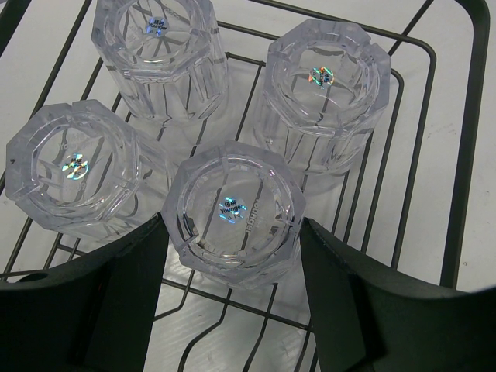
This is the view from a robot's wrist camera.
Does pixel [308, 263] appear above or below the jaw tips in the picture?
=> below
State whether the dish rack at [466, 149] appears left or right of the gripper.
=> right
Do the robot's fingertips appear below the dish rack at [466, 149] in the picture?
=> yes
